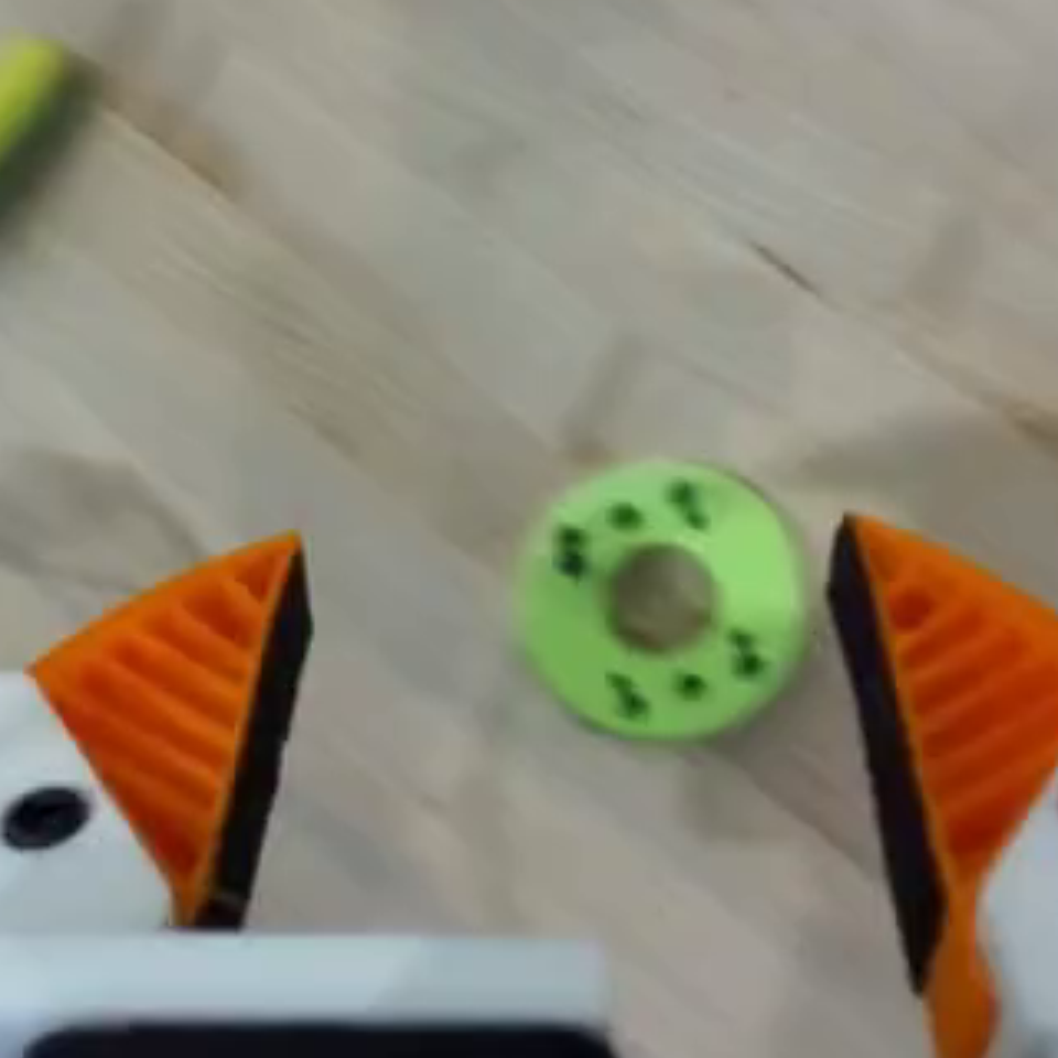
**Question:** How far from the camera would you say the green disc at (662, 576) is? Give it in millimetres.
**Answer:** Its depth is about 391 millimetres.

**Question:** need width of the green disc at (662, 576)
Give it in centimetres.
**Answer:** Just about 8.9 centimetres.

